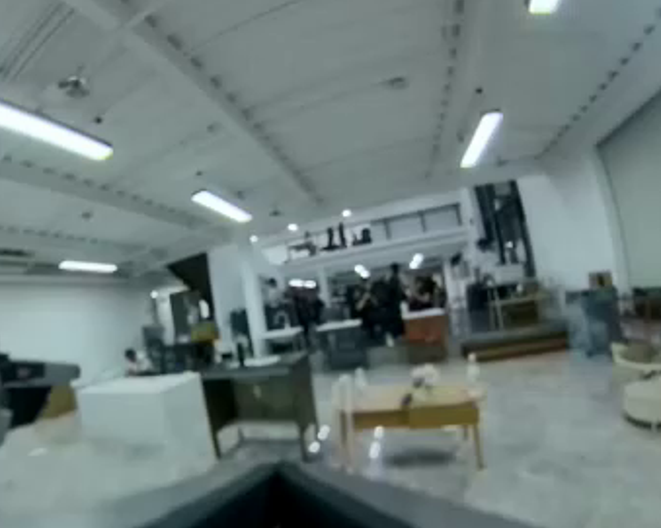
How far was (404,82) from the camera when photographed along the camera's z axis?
2527 mm

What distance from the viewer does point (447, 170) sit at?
465.7cm

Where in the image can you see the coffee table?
(414, 412)

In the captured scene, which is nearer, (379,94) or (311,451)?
(311,451)

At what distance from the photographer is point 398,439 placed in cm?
202.0

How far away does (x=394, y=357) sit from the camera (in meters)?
4.690

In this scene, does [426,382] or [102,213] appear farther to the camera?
[102,213]

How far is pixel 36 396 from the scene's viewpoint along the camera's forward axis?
232mm

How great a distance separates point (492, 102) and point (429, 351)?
3.435 metres

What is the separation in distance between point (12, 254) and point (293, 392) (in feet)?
17.162

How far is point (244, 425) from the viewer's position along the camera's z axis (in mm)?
2157

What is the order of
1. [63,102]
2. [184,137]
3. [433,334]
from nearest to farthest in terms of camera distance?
[63,102] → [184,137] → [433,334]

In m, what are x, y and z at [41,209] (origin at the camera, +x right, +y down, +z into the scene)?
(-3.530, -0.882, 2.661)

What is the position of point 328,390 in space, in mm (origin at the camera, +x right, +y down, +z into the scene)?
(9, 1648, 3605)

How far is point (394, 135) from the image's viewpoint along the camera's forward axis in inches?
136.40

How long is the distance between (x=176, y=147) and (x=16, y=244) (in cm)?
299.3

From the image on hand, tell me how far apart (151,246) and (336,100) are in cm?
456.4

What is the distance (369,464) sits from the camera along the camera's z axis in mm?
1700
